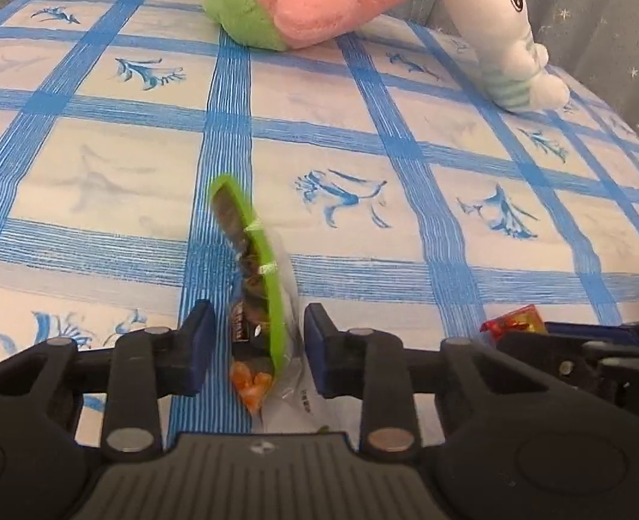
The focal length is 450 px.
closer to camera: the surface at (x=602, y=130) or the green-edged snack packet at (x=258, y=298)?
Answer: The green-edged snack packet at (x=258, y=298).
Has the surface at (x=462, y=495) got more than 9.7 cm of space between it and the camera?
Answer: Nope
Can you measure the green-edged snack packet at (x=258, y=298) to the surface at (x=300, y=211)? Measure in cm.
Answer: Approximately 8.8 cm.
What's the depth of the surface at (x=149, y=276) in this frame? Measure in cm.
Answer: Depth: 17.3 cm.
